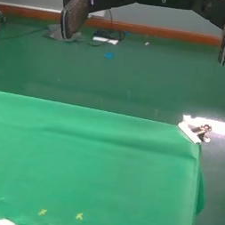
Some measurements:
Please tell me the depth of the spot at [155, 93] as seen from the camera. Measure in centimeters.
About 247.9 centimeters.
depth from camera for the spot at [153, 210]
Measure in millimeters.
Roughly 682 millimeters.
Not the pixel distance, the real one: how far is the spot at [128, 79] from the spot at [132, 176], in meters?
Roughly 1.906 meters in a straight line.
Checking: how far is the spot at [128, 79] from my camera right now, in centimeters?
Approximately 262.4 centimeters.
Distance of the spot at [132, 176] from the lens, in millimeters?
Close to 751 millimeters.
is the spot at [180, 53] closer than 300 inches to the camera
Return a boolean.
True
